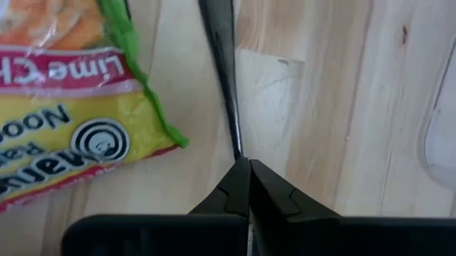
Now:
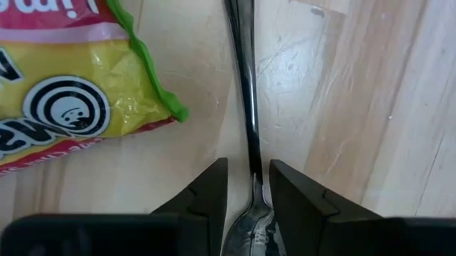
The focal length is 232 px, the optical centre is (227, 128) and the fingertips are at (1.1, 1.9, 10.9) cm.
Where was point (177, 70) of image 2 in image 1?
[178, 109]
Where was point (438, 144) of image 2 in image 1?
[389, 157]
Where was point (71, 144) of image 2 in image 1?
[98, 169]
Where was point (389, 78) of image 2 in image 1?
[343, 108]
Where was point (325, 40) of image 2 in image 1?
[291, 81]
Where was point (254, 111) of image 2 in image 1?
[239, 138]
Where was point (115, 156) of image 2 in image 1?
[129, 179]
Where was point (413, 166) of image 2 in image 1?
[372, 177]
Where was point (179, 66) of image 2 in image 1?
[180, 106]
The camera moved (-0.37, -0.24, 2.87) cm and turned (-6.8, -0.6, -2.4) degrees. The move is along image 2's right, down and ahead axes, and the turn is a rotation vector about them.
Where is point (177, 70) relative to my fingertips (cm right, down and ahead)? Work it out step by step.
Match in image 1: (178, 109)
Lens distortion: small
With the camera's turn undone = (178, 109) rotated by (6.8, 0.6, 2.4) degrees = (181, 79)
Shift in y = 79 - 70 = 9 px, too small to triangulate
Depth by eye ≈ 10.2 cm
Right of the camera = (x - centre x) * depth / focal length = (177 - 227) * 10.2 / 232 = -2.2 cm
Down from the camera = (y - centre y) * depth / focal length = (70 - 128) * 10.2 / 232 = -2.5 cm
Offset = (right, down, depth) - fingertips = (-2.2, -2.5, 10.2) - (1.1, 1.9, 10.9) = (-3.3, -4.4, -0.7) cm
Between the fingers? no
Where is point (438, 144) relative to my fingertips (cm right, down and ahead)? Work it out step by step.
Match in image 1: (389, 157)
Lens distortion: small
With the camera's turn undone = (389, 157) rotated by (6.8, 0.6, 2.4) degrees = (390, 136)
Shift in x = 390 - 438 = -48 px
Pixels from centre = 390 - 227 = 163 px
Depth = (focal length * move right - pixels from centre * move ahead) / shift = (232 * (-0.37) - 163 * 2.87) / (-48) = (-85.84 - 467.81) / (-48) = -553.65 / (-48) = 11.5 cm
Right of the camera = (x - centre x) * depth / focal length = (438 - 227) * 11.5 / 232 = 10.5 cm
Down from the camera = (y - centre y) * depth / focal length = (144 - 128) * 11.5 / 232 = 0.8 cm
Offset = (right, down, depth) - fingertips = (10.5, 0.8, 11.5) - (1.1, 1.9, 10.9) = (9.4, -1.1, 0.6) cm
Between the fingers? no
